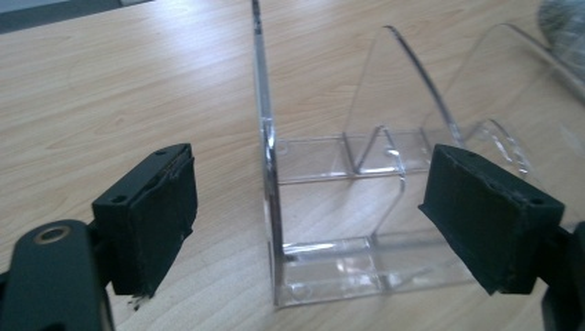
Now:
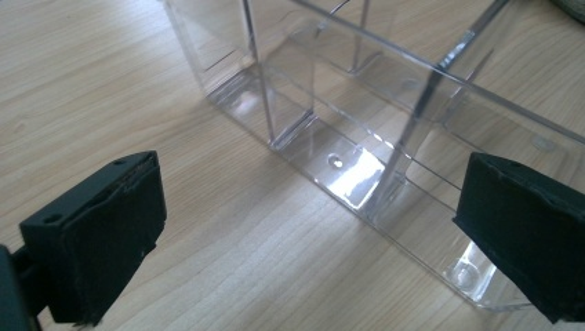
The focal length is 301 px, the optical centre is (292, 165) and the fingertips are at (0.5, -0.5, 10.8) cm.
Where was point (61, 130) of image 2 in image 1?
[153, 127]
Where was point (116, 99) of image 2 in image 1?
[197, 109]
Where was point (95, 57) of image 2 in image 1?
[180, 71]
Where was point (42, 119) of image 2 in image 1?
[137, 116]
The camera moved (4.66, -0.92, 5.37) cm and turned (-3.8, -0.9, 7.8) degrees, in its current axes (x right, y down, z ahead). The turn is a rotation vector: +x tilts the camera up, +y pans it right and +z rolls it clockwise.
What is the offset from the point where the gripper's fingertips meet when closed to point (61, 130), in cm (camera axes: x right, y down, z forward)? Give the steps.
In image 1: (153, 127)
Lens distortion: small
Without the rotation = (153, 127) rotated by (3.8, 0.9, -7.8) degrees = (152, 126)
Disparity in x = 152 - 61 = 91 px
Pixels from centre = 152 - 292 = -140 px
Depth = (focal length · move right - pixels from centre · move ahead) / disparity = (301 · 4.66 - (-140) · 5.37) / 91 = (1402.66 - (-751.8)) / 91 = 2154.46 / 91 = 23.7 cm
Right of the camera ≈ -18.5 cm
Down from the camera ≈ -2.8 cm
Offset = (right, down, depth) - fingertips = (-18.5, -2.8, 23.7) - (0.5, -0.5, 10.8) = (-19.0, -2.3, 12.9) cm
Between the fingers? no
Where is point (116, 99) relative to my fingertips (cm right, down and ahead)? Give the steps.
In image 1: (197, 109)
Lens distortion: small
Without the rotation = (197, 109) rotated by (3.8, 0.9, -7.8) degrees = (193, 102)
Disparity in x = 193 - 116 = 77 px
Pixels from centre = 193 - 292 = -99 px
Depth = (focal length · move right - pixels from centre · move ahead) / disparity = (301 · 4.66 - (-99) · 5.37) / 77 = (1402.66 - (-531.63)) / 77 = 1934.29 / 77 = 25.1 cm
Right of the camera = (x - centre x) · depth / focal length = (116 - 292) · 25.1 / 301 = -14.7 cm
Down from the camera = (y - centre y) · depth / focal length = (99 - 165) · 25.1 / 301 = -5.5 cm
Offset = (right, down, depth) - fingertips = (-14.7, -5.5, 25.1) - (0.5, -0.5, 10.8) = (-15.2, -5.0, 14.3) cm
Between the fingers? no
